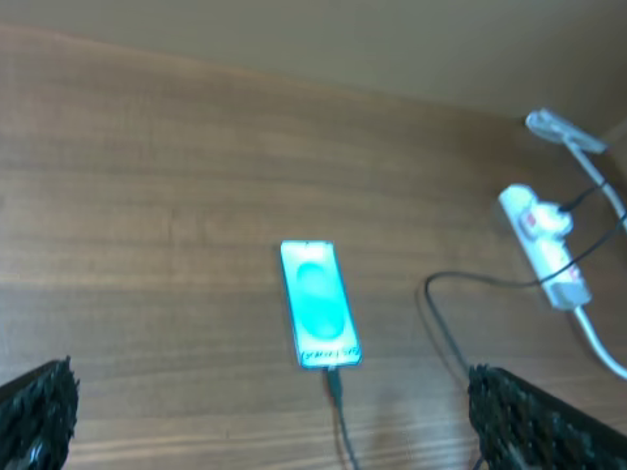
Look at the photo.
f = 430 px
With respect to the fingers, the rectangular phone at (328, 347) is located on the right.
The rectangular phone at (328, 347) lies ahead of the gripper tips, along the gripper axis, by 27 cm.
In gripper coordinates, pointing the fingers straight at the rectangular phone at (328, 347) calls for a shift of 5 cm right and 22 cm down.
